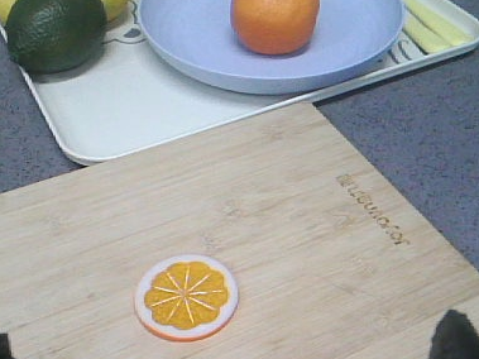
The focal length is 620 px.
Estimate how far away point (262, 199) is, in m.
0.400
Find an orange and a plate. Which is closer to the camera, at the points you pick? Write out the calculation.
Orange: pixel (273, 5), depth ≈ 48.6 cm
Plate: pixel (183, 14), depth ≈ 58.5 cm
Compare the depths: 48.6 < 58.5
Closer: orange
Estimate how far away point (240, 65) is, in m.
0.527
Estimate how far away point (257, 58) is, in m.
0.533
